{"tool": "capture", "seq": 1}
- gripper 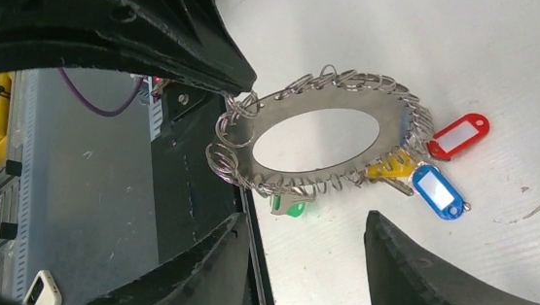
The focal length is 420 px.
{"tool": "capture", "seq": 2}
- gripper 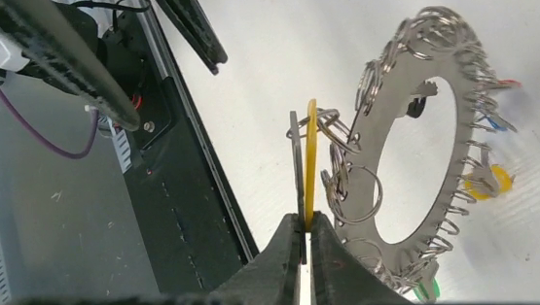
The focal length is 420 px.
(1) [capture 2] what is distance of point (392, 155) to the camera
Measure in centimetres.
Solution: Depth: 35.8 centimeters.
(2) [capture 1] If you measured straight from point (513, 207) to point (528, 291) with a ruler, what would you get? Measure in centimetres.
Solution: About 5.7 centimeters, straight-line.
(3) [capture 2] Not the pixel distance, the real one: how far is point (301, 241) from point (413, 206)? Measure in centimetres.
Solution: It's about 25.3 centimeters.
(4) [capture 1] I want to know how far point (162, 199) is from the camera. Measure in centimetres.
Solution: Estimated at 52.7 centimeters.
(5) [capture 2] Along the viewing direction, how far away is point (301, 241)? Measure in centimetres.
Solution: It's about 11.5 centimeters away.
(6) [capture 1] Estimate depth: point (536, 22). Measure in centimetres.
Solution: It's about 30.0 centimeters away.
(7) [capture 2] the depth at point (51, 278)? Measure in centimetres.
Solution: It's roughly 65.0 centimeters from the lens.
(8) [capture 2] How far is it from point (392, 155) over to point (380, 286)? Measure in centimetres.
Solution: Estimated: 29.1 centimeters.
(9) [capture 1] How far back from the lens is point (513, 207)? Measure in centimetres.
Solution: 27.7 centimeters, roughly.
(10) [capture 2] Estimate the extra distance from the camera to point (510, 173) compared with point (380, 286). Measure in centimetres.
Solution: It's 22.1 centimeters deeper.
